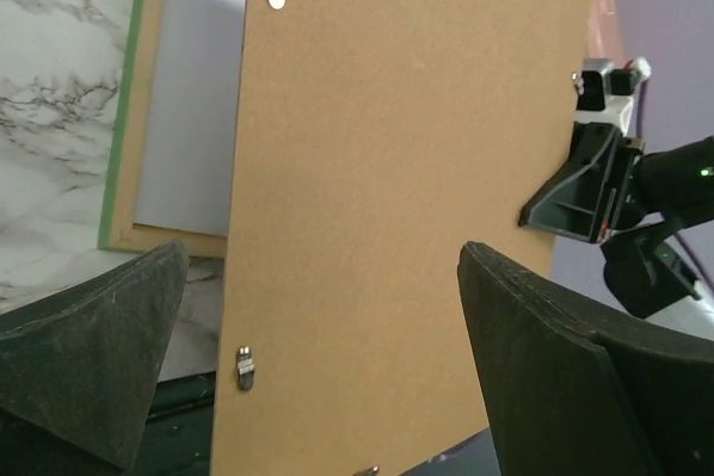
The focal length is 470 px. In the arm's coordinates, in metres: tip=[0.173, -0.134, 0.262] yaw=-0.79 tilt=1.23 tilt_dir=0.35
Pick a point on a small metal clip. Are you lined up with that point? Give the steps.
Small metal clip: pixel (244, 362)
Going straight down, the gripper lands at: (55, 262)
Offset right in the picture ≈ 0.031 m
Offset up in the picture ≈ -0.048 m
Picture right, in the arm's axes = (cos(yaw), sin(yaw)) = (cos(-0.79), sin(-0.79)) = (0.704, -0.710)
Picture up, in the arm's axes = (-sin(yaw), cos(yaw)) = (0.710, 0.704)
Move = offset right * picture right + offset up * picture up = 0.031 * (0.704, -0.710) + (-0.048) * (0.710, 0.704) = (-0.012, -0.056) m
Target = tip + move = (0.173, -0.134) + (-0.012, -0.056) = (0.161, -0.190) m
Distance to move = sqrt((-0.012)^2 + (-0.056)^2) = 0.057 m
Lined up (within 0.02 m)? 0.057 >= 0.02, so no
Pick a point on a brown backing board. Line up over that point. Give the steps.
Brown backing board: pixel (119, 232)
Going straight down, the gripper lands at: (55, 262)
Offset right in the picture ≈ 0.034 m
Offset up in the picture ≈ 0.021 m
Picture right, in the arm's axes = (cos(yaw), sin(yaw)) = (cos(-0.79), sin(-0.79)) = (0.704, -0.710)
Picture up, in the arm's axes = (-sin(yaw), cos(yaw)) = (0.710, 0.704)
Move = offset right * picture right + offset up * picture up = 0.034 * (0.704, -0.710) + 0.021 * (0.710, 0.704) = (0.039, -0.009) m
Target = tip + move = (0.173, -0.134) + (0.039, -0.009) = (0.212, -0.143) m
Distance to move = sqrt(0.039^2 + (-0.009)^2) = 0.040 m
Lined up to begin with (within 0.02 m)? 0.040 >= 0.02, so no
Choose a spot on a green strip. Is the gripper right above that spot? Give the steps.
Green strip: pixel (109, 198)
Going straight down, the gripper lands at: (55, 262)
Offset right in the picture ≈ 0.028 m
Offset up in the picture ≈ 0.045 m
Picture right, in the arm's axes = (cos(yaw), sin(yaw)) = (cos(-0.79), sin(-0.79)) = (0.704, -0.710)
Picture up, in the arm's axes = (-sin(yaw), cos(yaw)) = (0.710, 0.704)
Move = offset right * picture right + offset up * picture up = 0.028 * (0.704, -0.710) + 0.045 * (0.710, 0.704) = (0.052, 0.012) m
Target = tip + move = (0.173, -0.134) + (0.052, 0.012) = (0.225, -0.122) m
Distance to move = sqrt(0.052^2 + 0.012^2) = 0.053 m
Lined up (within 0.02 m)? 0.053 >= 0.02, so no
